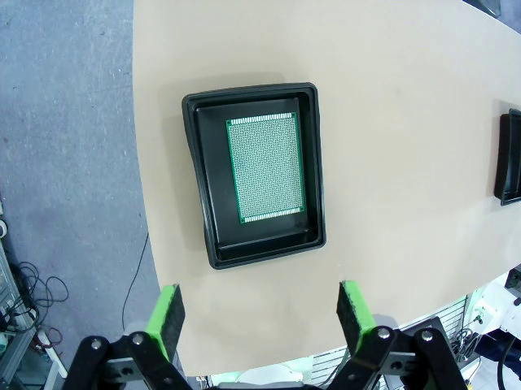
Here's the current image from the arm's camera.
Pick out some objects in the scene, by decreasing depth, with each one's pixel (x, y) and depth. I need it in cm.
- black plastic tray: [508, 176]; 45.9 cm
- black plastic tray: [229, 243]; 34.4 cm
- green perforated circuit board: [264, 150]; 32.4 cm

